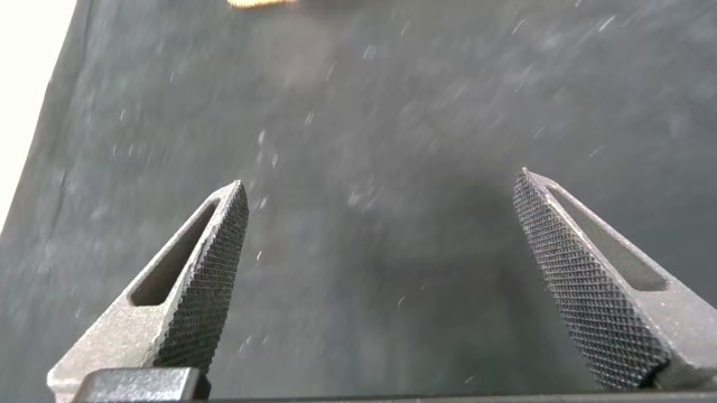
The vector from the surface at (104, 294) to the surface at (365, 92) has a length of 9.2 in.
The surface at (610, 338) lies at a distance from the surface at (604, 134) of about 9.4 in.
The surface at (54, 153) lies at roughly 11.4 in from the camera.
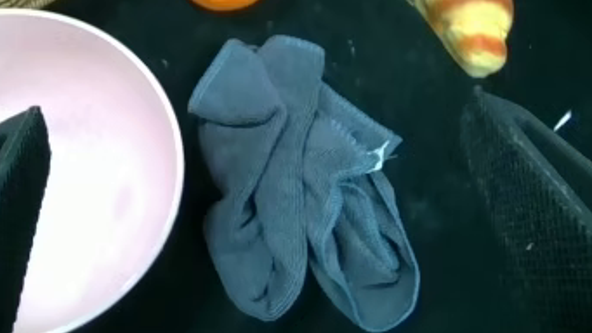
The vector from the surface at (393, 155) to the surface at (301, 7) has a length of 4.4 in.
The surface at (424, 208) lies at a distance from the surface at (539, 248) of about 9.4 in.
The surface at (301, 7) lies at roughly 14.4 in from the camera.
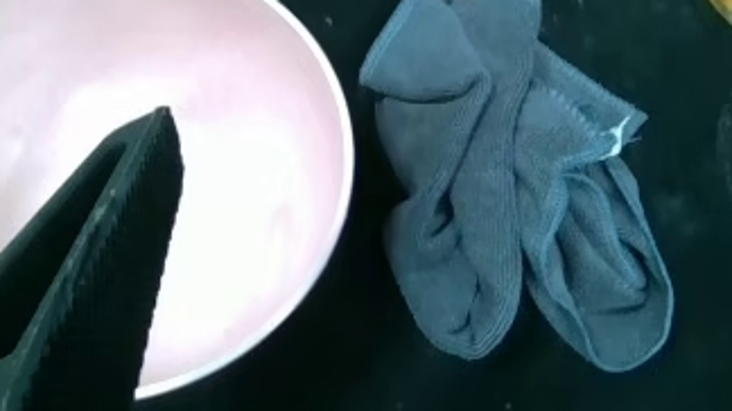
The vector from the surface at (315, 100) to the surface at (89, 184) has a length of 6.3 in.
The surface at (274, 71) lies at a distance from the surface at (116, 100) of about 2.7 in.
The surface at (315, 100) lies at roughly 9.9 in from the camera.
